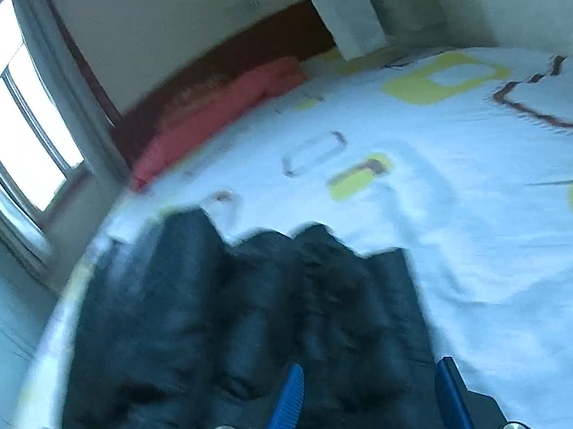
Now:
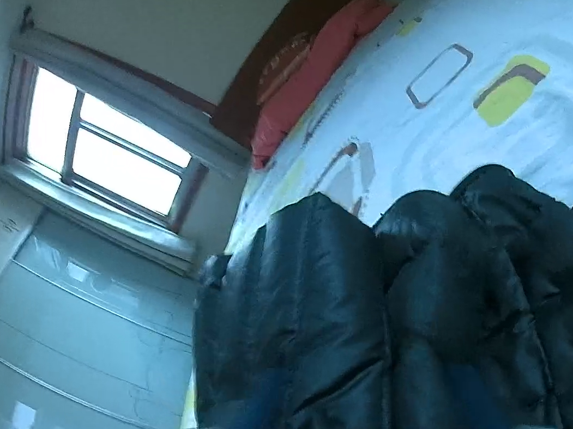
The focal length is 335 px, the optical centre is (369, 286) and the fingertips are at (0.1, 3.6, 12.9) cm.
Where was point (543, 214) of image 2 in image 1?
[339, 257]
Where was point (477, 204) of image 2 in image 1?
[300, 247]
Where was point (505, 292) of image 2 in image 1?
[304, 299]
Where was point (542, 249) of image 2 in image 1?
[330, 276]
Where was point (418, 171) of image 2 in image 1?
[270, 223]
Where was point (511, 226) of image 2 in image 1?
[316, 263]
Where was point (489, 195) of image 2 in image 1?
[309, 242]
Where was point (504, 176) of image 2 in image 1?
[322, 229]
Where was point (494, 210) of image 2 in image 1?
[309, 252]
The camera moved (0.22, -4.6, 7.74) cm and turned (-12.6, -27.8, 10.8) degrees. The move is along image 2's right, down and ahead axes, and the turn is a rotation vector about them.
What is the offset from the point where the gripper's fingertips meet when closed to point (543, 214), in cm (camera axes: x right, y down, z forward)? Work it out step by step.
Match in image 1: (339, 257)
Lens distortion: too large to triangulate
Depth by eye ≈ 13.8 cm
Right of the camera ≈ 8.1 cm
Down from the camera ≈ -3.4 cm
From the fingertips = (right, down, depth) − fingertips = (8.1, -3.4, 13.8) − (0.1, 3.6, 12.9) = (8.0, -7.0, 0.9) cm
Between the fingers? no
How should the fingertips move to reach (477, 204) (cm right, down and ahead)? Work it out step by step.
Match in image 1: (300, 247)
Lens distortion: too large to triangulate
Depth by eye ≈ 15.9 cm
Right of the camera ≈ 5.4 cm
Down from the camera ≈ -4.1 cm
From the fingertips = (right, down, depth) − fingertips = (5.4, -4.1, 15.9) − (0.1, 3.6, 12.9) = (5.3, -7.7, 3.0) cm
Between the fingers? no
